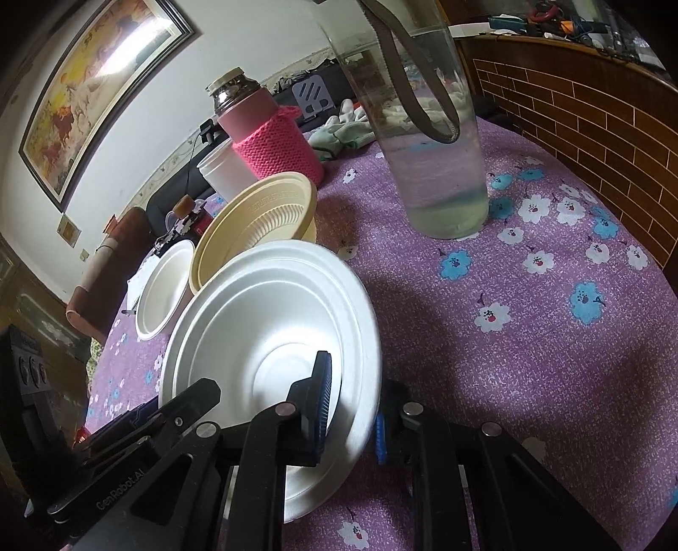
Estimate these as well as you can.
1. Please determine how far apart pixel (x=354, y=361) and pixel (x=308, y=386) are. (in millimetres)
Around 19 mm
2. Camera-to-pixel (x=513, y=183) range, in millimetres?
Around 167 mm
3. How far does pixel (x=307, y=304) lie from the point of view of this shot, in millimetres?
Around 146 mm
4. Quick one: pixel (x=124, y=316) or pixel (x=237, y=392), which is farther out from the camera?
Pixel (x=124, y=316)
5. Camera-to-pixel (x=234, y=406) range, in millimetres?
Around 153 mm
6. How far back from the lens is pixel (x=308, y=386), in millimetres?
Around 91 mm
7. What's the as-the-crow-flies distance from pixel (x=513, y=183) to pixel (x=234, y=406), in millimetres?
Around 269 mm
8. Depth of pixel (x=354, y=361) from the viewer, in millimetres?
Around 92 mm
